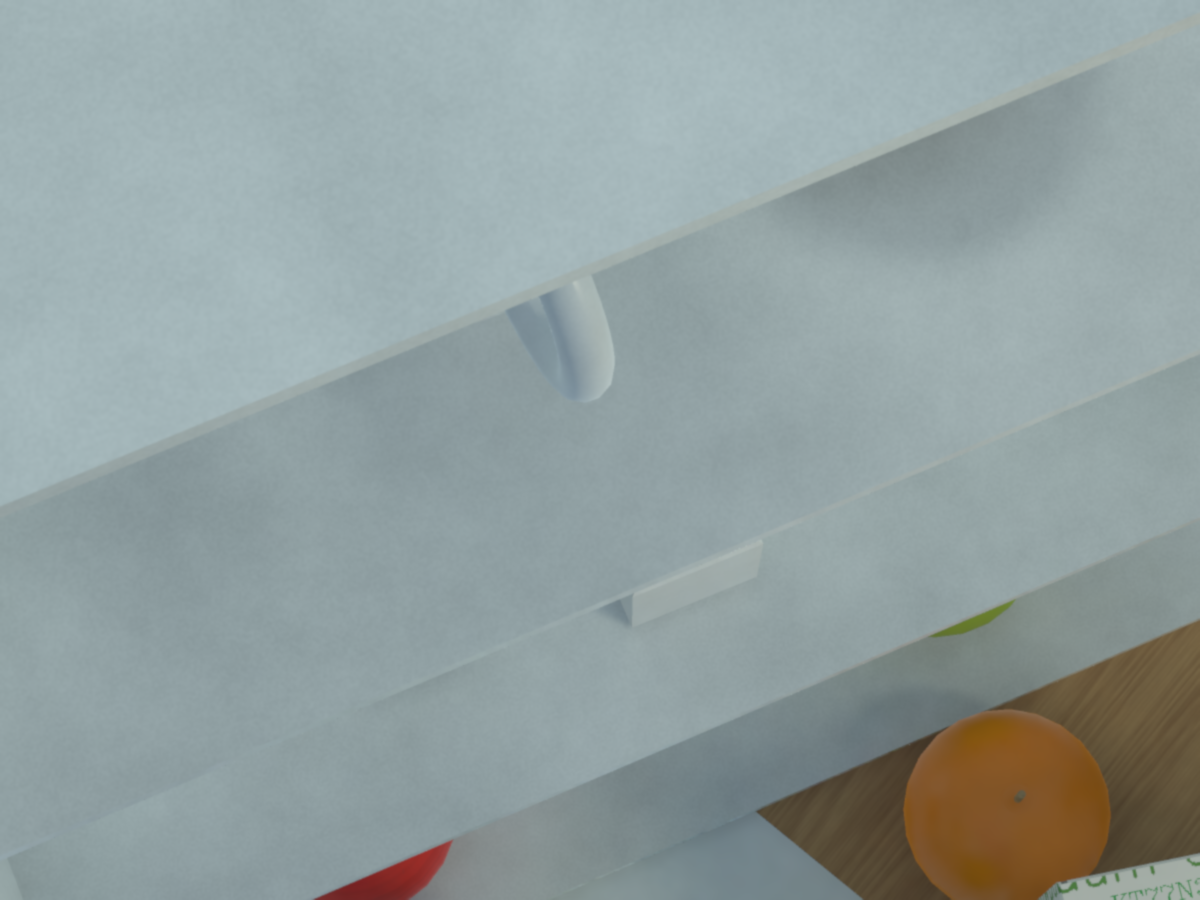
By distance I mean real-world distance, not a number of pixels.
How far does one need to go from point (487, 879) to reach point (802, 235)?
0.453 meters

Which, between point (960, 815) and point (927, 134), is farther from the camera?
point (960, 815)

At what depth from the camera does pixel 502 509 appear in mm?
643

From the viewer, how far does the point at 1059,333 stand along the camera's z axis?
2.136 ft

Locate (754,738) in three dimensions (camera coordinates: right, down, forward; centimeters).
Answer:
(5.1, 9.4, 107.5)

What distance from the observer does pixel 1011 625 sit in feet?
3.557

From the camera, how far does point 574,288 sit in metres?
0.561

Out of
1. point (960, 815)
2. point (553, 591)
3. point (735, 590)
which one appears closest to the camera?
point (553, 591)

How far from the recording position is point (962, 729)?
3.397 feet

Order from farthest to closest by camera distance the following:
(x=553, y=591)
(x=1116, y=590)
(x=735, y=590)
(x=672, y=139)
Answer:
1. (x=1116, y=590)
2. (x=735, y=590)
3. (x=553, y=591)
4. (x=672, y=139)

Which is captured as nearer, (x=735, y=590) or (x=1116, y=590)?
(x=735, y=590)

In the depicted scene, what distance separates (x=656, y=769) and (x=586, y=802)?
0.083 ft

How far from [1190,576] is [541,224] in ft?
2.282

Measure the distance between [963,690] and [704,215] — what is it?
0.670m

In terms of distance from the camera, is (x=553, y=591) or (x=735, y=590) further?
(x=735, y=590)

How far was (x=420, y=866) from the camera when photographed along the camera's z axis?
40.17 inches

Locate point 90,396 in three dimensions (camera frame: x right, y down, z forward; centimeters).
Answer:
(-6.5, -0.7, 42.1)

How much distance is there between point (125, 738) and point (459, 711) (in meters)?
0.230

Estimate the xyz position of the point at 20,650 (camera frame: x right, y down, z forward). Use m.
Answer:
(-0.112, 0.039, 0.637)

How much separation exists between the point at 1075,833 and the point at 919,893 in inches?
2.78

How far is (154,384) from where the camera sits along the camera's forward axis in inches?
16.59

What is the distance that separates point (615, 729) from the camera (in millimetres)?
854

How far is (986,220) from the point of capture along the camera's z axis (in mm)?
657
